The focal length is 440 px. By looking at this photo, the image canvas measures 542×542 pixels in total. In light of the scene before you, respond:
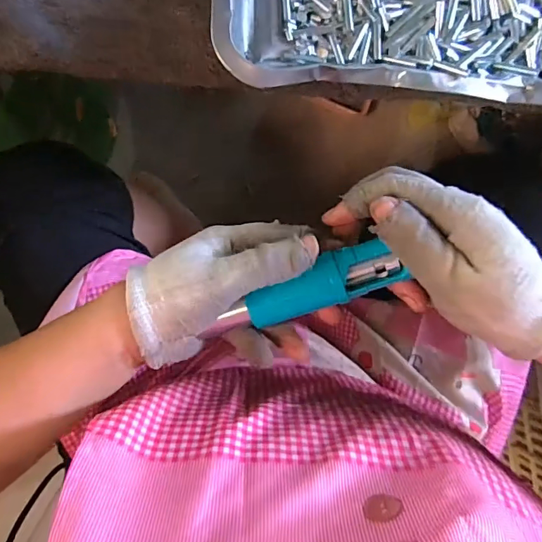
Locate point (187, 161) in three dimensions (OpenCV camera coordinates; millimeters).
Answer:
(-166, -218, 822)

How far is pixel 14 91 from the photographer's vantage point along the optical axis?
525mm

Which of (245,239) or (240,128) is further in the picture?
(240,128)

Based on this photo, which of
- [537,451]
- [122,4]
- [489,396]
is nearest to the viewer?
[122,4]

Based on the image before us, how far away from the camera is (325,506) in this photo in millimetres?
216

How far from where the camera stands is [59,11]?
0.26 m

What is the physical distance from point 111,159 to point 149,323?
2.485ft

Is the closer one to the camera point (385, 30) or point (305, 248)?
point (305, 248)

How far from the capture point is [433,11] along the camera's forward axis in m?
0.27

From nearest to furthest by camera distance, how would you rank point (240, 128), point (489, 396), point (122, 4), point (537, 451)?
point (122, 4) → point (489, 396) → point (537, 451) → point (240, 128)

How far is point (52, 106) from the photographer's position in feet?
1.93

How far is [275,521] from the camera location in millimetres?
210

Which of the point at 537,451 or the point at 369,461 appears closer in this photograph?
the point at 369,461

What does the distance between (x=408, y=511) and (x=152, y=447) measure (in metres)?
0.12

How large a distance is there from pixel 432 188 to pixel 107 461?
0.21 metres

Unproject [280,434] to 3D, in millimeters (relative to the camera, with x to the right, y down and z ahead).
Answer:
(2, 84, 253)

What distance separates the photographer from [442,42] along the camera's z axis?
277 mm

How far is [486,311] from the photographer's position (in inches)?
9.17

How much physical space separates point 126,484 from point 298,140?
771 mm

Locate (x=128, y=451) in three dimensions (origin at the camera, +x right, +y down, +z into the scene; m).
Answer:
(-0.073, 0.087, 0.230)

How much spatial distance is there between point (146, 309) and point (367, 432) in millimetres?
135

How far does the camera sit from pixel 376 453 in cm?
24.6

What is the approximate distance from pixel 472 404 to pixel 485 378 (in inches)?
1.08
